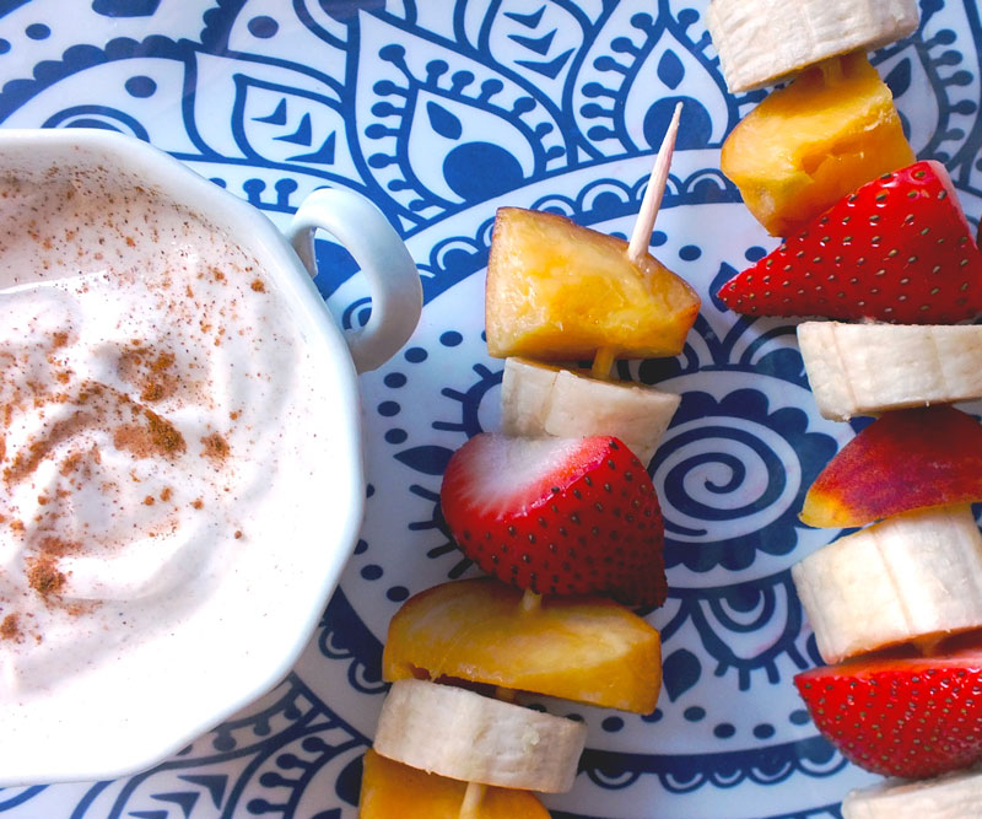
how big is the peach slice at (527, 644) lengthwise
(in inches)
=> Roughly 1.6 in at its longest.
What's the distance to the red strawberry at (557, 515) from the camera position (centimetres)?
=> Close to 23.7 cm.
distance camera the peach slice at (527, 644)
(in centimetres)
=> Estimated at 24.6 cm.
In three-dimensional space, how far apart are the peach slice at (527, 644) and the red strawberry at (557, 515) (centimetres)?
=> About 2.2 cm, straight-line.
